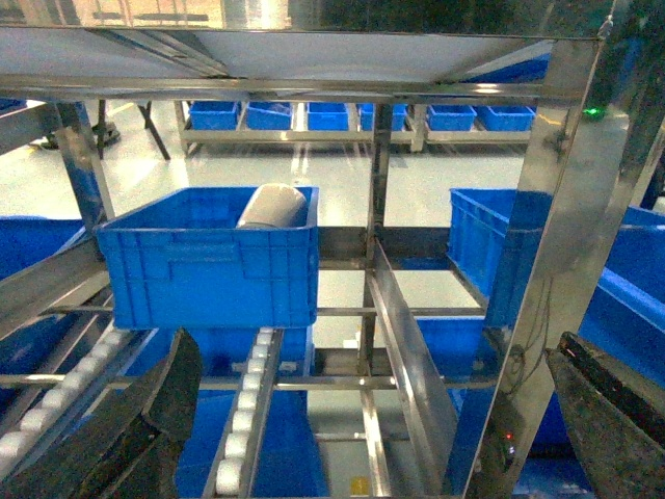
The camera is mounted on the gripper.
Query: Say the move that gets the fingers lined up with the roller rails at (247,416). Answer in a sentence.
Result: The alignment correction needed for the roller rails at (247,416) in the gripper frame is 115mm to the left and 334mm down.
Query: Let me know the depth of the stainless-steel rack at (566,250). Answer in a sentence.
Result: From the look of it, the stainless-steel rack at (566,250) is 206mm from the camera.
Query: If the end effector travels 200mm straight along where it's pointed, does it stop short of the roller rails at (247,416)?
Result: yes
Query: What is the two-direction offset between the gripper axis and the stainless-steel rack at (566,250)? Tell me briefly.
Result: Move 104mm to the right and 31mm down.
